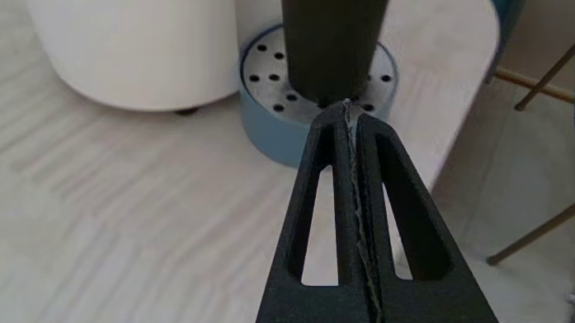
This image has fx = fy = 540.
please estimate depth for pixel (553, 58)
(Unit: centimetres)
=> 138.4
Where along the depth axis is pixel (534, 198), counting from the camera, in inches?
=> 50.6
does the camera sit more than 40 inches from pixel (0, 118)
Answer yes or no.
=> no
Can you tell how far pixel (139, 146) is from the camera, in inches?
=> 16.4
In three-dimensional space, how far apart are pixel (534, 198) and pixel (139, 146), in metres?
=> 1.126
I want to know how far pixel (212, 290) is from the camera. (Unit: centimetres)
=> 34.4
